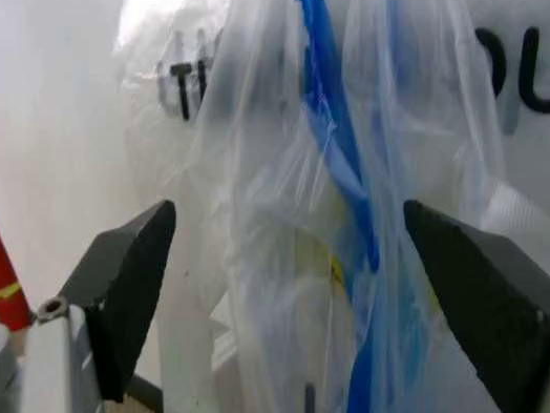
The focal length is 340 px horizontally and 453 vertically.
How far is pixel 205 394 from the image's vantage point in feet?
0.99

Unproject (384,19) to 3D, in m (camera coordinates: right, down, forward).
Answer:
(0.058, -0.074, 0.186)

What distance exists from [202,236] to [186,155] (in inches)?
1.97

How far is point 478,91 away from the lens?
0.18 meters

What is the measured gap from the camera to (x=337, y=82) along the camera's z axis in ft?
0.65

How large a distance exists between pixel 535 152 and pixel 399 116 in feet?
0.23

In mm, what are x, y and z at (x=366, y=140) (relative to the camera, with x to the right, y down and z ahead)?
(51, -28, 194)

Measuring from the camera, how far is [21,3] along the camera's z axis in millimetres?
406

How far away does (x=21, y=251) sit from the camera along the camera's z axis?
2.220 feet

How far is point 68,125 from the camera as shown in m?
0.44

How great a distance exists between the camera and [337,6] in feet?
0.64

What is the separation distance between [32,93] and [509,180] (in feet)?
1.81

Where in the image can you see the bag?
[341,169]

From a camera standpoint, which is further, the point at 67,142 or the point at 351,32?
the point at 67,142

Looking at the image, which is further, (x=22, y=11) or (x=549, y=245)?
(x=22, y=11)

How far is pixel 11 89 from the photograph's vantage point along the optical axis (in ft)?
1.59

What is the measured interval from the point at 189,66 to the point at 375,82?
0.12 m

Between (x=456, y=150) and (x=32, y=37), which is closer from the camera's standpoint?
(x=456, y=150)
